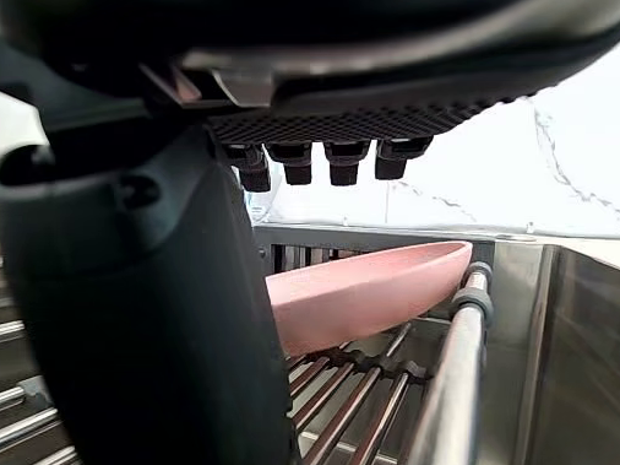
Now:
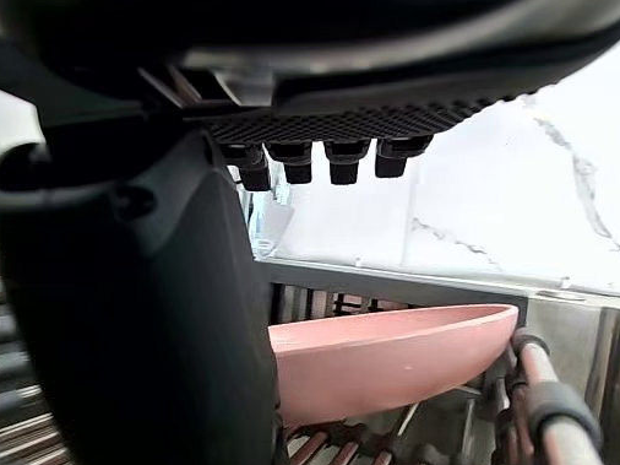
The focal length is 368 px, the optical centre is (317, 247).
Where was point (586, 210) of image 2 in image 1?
[546, 160]
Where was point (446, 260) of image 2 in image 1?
[424, 214]
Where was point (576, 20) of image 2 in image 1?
on the gripper
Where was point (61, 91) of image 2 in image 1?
on the gripper
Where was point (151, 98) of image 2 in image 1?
on the gripper
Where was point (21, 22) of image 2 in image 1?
on the gripper
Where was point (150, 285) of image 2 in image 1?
on the gripper
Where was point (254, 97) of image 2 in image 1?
on the gripper
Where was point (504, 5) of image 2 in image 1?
on the gripper
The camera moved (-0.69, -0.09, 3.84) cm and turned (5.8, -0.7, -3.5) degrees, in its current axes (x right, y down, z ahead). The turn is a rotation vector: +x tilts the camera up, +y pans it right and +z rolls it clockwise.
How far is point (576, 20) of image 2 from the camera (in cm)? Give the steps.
In image 1: it moves with the camera, so can't triangulate
Depth by eye ≈ 4.4 cm
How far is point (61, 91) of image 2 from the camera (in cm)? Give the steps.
In image 1: it moves with the camera, so can't triangulate
Depth by eye ≈ 5.3 cm
